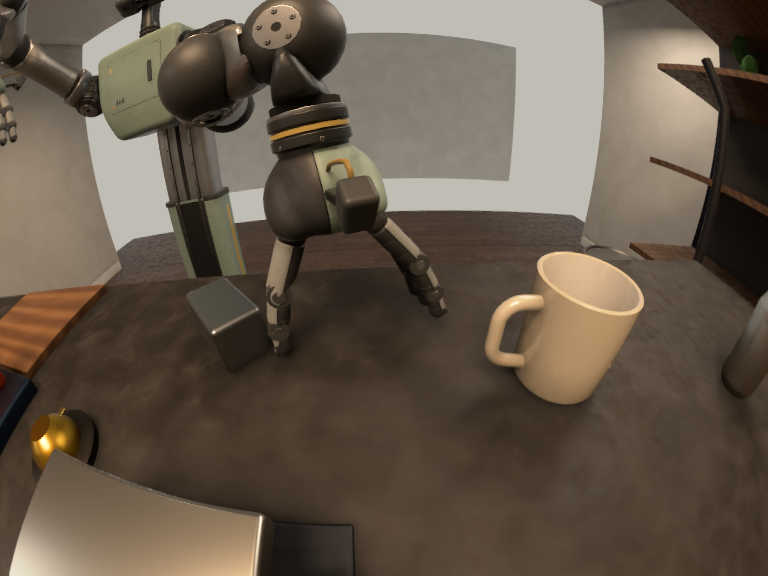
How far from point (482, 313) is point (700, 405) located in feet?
0.895

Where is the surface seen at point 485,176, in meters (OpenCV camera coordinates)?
(2.003, -2.201, 5.416)

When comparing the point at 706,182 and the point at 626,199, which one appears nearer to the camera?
the point at 706,182

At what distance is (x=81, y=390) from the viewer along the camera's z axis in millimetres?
191

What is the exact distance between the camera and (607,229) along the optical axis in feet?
7.770

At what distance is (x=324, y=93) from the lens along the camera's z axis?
0.554 feet

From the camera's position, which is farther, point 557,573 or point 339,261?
point 339,261

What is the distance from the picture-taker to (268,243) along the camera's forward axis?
2.841 m

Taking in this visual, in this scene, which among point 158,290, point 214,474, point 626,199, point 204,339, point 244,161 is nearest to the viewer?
point 214,474

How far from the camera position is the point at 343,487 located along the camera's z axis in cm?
15.8

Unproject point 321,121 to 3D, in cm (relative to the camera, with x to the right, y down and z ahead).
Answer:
(-4.0, -10.6, 16.8)

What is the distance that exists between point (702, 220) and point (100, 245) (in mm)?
5286

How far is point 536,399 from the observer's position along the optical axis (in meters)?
0.210

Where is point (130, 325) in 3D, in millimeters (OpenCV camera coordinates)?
(-329, 49, 290)

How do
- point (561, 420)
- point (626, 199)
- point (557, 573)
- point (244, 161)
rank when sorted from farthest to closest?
point (244, 161) → point (626, 199) → point (561, 420) → point (557, 573)

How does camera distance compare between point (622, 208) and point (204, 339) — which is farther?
point (622, 208)

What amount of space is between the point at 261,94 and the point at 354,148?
572.5cm

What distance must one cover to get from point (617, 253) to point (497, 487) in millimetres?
1499

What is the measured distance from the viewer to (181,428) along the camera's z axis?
183 mm

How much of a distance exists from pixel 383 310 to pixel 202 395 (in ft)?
0.656

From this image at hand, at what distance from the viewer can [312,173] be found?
0.177m

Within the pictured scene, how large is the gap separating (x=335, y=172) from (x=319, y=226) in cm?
3.7

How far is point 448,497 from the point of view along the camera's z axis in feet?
0.494
